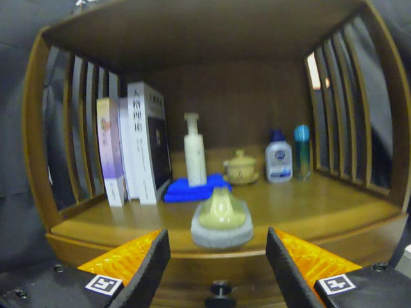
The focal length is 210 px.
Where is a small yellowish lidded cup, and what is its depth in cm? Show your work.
Location: (241, 167)
Opposite edges: (223, 169), (258, 165)
Size in pixels = sqrt((258 - 223)^2 + (169 - 165)^2) = 35 px
Physical size: about 8.1 cm
Distance from the camera = focal length * physical size / size in pixels = 210 * 8.1 / 35 = 48.6 cm
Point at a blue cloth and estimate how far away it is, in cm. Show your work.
Location: (185, 191)
Opposite edges: (165, 192), (229, 184)
Size in pixels = sqrt((229 - 165)^2 + (192 - 184)^2) = 64 px
Physical size: about 12.7 cm
Distance from the camera = focal length * physical size / size in pixels = 210 * 12.7 / 64 = 41.7 cm
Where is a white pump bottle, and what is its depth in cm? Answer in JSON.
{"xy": [194, 151], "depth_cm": 45.8}
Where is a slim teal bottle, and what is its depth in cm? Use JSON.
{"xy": [301, 151], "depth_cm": 46.9}
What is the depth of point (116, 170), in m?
0.367
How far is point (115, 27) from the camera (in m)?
0.277
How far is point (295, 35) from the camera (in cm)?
38.1
